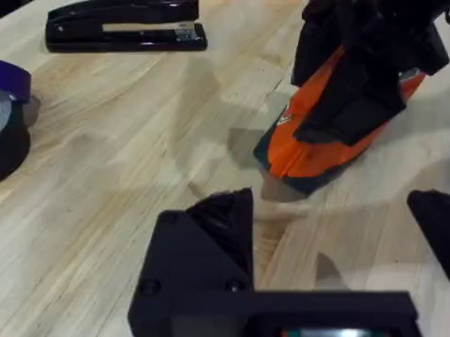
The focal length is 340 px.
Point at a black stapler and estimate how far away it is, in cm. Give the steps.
Pixel: (93, 24)
Edges: (46, 26), (202, 26)
Span in pixels = 202 − 46 = 156 px
Real span ≈ 17.8 cm
Distance = focal length × real span / span in pixels = 340 × 17.8 / 156 = 38.8 cm
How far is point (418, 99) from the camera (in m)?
0.48
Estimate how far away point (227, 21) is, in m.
0.48
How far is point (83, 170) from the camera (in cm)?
32.3
